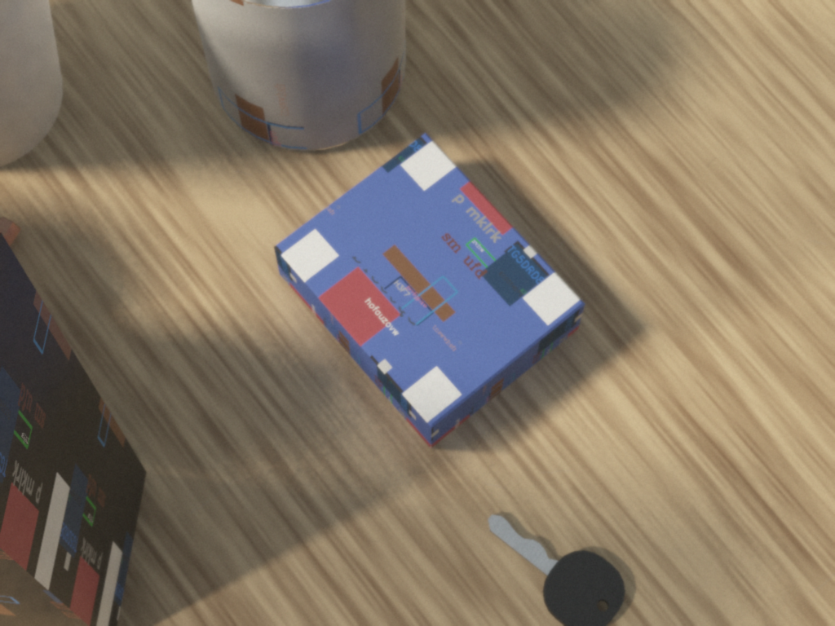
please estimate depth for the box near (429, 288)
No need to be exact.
approximately 56 cm
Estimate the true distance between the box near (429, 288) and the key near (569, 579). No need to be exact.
approximately 11 cm
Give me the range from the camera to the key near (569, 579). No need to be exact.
approximately 55 cm
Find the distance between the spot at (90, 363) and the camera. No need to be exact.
approximately 58 cm
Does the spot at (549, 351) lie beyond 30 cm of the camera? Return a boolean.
true
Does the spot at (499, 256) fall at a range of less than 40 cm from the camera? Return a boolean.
false
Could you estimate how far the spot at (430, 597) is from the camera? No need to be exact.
approximately 55 cm
